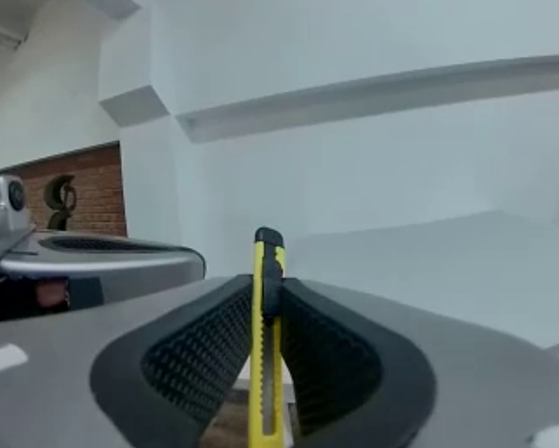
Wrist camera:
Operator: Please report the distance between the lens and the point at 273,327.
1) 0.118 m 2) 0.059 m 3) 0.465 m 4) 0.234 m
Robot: 1
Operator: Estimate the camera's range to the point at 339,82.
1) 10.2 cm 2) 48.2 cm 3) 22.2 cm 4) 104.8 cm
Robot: 4
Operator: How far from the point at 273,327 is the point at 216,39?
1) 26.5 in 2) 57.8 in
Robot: 2
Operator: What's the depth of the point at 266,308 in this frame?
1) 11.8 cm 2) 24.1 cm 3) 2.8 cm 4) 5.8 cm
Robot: 1
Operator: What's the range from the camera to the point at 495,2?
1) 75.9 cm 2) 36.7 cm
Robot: 1
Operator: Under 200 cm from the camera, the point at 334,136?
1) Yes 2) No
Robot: 1
